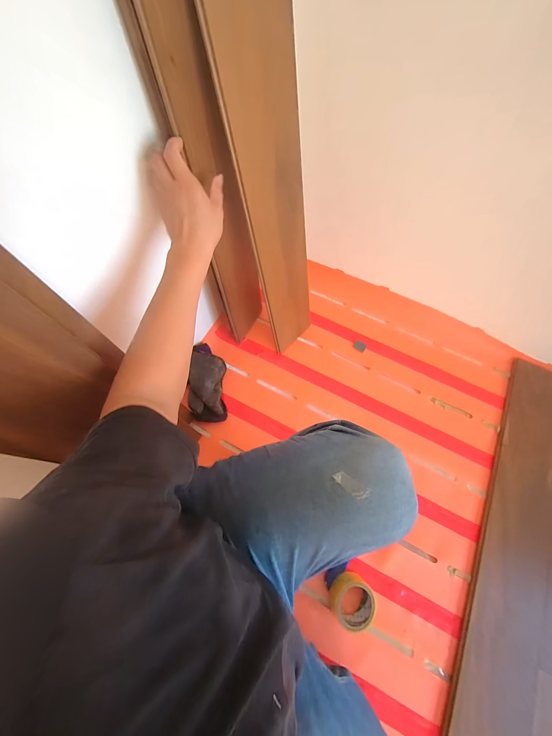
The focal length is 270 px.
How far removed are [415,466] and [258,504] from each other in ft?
2.070

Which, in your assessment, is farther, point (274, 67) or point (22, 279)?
point (274, 67)

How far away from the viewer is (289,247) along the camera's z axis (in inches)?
24.71

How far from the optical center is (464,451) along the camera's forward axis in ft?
2.662

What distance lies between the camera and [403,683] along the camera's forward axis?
0.601m

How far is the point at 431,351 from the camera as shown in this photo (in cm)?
96.4

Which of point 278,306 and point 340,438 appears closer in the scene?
point 340,438

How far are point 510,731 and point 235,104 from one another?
1.285 metres

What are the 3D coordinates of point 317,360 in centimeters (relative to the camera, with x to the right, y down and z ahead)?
(14.0, -2.5, 90.2)

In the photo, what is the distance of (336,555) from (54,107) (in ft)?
2.214

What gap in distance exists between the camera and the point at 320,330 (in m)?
0.927

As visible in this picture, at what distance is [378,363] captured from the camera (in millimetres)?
866

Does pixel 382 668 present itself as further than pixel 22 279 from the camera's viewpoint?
Yes

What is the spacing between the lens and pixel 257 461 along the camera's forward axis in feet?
1.222

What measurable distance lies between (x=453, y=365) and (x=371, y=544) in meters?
0.876

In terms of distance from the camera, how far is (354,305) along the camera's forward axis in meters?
0.988

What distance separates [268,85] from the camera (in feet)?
1.344

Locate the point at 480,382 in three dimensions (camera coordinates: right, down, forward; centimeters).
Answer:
(71.9, 5.1, 94.5)

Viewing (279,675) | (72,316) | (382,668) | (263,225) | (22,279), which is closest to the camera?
(279,675)

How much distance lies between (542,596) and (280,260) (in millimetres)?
1023

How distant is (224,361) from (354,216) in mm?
634

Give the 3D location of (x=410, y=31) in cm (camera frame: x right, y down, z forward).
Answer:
(29.0, -72.9, 58.2)

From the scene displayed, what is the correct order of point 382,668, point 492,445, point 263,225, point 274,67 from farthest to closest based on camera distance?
point 492,445 > point 382,668 > point 263,225 > point 274,67
